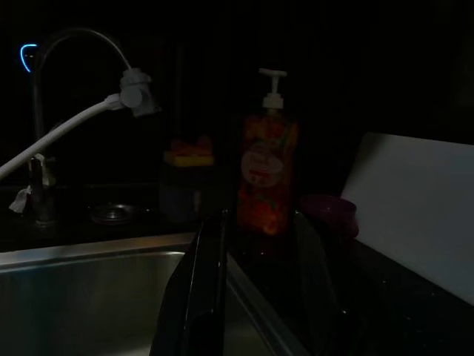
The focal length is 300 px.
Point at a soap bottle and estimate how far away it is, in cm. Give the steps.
Location: (270, 135)
Opposite edges: (261, 232), (277, 71)
Apparent size = sqrt((277 - 261)**2 + (232 - 71)**2) = 162 px
Physical size ~ 26.7 cm
Distance = focal length * physical size / apparent size = 300 * 26.7 / 162 = 49.4 cm
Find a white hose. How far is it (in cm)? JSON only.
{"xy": [76, 120], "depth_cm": 36.3}
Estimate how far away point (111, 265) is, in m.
0.46
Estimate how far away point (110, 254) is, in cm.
46.4
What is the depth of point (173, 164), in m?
0.52
